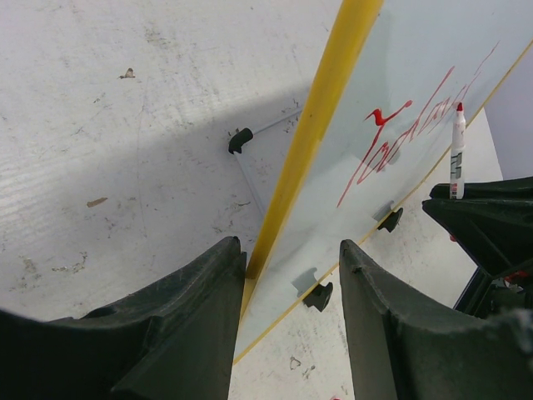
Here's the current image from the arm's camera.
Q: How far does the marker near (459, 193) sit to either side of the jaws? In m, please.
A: right 0.129
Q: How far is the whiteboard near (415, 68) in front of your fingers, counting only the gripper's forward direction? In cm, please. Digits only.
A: 4.0
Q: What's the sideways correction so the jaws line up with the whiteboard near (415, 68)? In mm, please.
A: right 46
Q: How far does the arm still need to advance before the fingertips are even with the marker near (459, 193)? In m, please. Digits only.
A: 0.107
